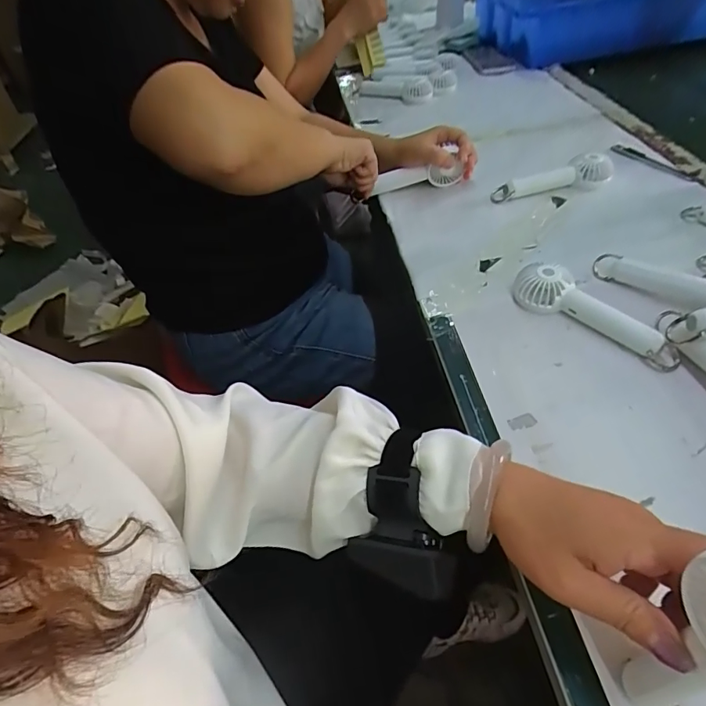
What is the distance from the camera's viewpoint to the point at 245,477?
30.4 centimetres

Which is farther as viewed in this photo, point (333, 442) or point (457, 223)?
point (457, 223)

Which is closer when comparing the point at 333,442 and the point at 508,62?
the point at 333,442

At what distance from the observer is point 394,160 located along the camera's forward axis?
2.120 ft

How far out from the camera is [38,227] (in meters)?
1.791

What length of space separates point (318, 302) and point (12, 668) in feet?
1.968

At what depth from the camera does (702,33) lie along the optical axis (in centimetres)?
93.3

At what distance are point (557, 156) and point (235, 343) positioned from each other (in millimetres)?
572

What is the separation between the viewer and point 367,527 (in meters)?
0.325

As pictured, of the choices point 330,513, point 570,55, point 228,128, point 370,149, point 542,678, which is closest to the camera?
point 330,513

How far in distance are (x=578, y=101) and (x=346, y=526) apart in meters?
0.851

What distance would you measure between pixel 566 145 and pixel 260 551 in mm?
731

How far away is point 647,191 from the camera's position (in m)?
0.603

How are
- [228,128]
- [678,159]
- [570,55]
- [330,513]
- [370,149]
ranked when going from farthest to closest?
[570,55] → [678,159] → [370,149] → [228,128] → [330,513]

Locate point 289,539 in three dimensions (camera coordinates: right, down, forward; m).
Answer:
(-0.051, 0.150, 0.374)

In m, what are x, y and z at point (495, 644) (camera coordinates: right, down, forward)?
(0.265, 0.545, 0.867)

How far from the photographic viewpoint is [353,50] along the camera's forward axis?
1.074 m

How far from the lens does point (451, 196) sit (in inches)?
25.86

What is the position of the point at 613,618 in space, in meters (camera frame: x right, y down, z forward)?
(0.129, 0.132, 0.231)

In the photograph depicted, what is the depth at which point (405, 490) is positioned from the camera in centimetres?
29.2

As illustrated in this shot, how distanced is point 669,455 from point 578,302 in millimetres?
162

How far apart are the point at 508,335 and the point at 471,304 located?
5.8cm

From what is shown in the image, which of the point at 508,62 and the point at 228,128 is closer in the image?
the point at 228,128
